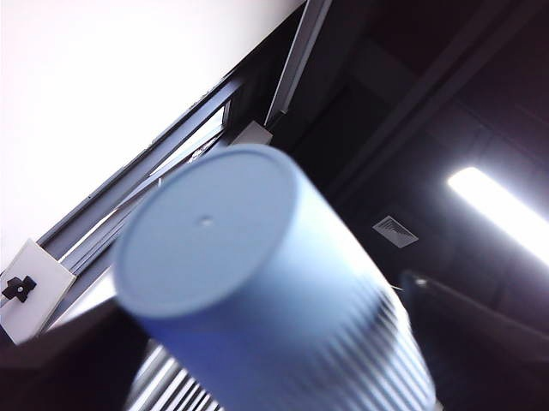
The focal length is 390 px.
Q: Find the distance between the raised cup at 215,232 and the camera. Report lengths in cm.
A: The depth is 8.8 centimeters.
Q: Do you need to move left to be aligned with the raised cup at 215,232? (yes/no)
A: yes
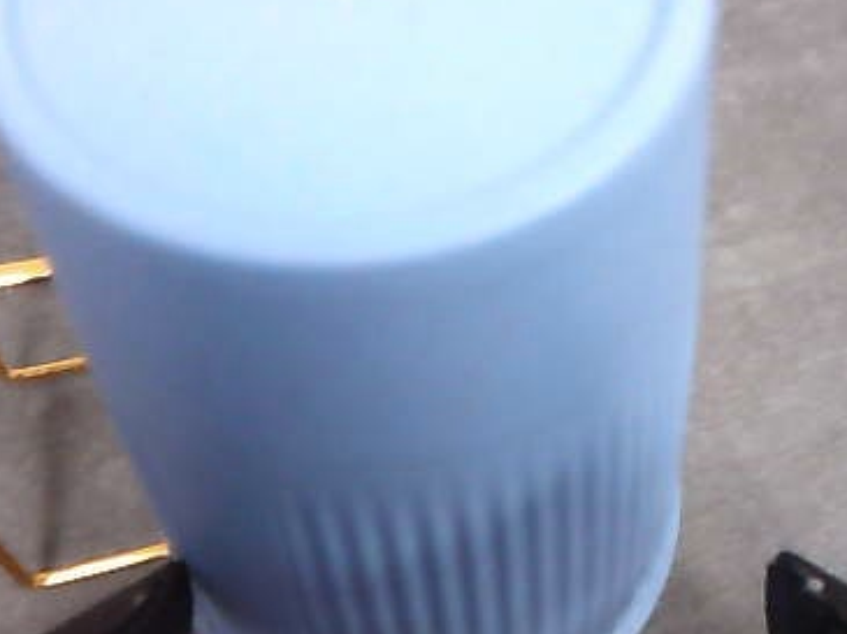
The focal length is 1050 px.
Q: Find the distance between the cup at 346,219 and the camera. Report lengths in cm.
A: The depth is 7.4 centimeters.
